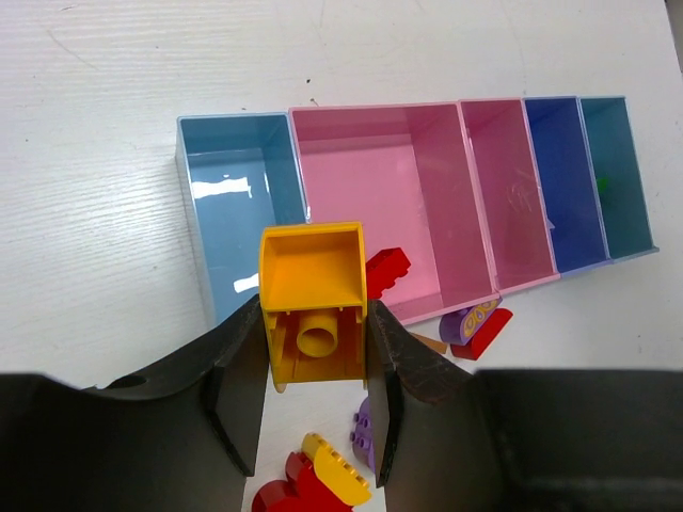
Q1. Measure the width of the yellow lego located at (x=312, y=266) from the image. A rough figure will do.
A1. Width-wise, the yellow lego located at (x=312, y=266) comes in at 3 cm.

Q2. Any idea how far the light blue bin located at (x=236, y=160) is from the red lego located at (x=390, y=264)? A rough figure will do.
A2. The red lego located at (x=390, y=264) lies at a distance from the light blue bin located at (x=236, y=160) of about 15 cm.

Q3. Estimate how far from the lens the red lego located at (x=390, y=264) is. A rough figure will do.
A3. Measured from the camera, the red lego located at (x=390, y=264) is 35 cm away.

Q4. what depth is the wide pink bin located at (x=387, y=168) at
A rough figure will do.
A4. In this image, the depth of the wide pink bin located at (x=387, y=168) is roughly 40 cm.

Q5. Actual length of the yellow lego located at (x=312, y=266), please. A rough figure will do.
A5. The length of the yellow lego located at (x=312, y=266) is about 6 cm.

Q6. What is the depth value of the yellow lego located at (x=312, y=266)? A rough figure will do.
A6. The picture puts the yellow lego located at (x=312, y=266) at a depth of 14 cm.

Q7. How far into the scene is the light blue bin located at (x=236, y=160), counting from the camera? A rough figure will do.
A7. The distance from the camera to the light blue bin located at (x=236, y=160) is 34 cm.

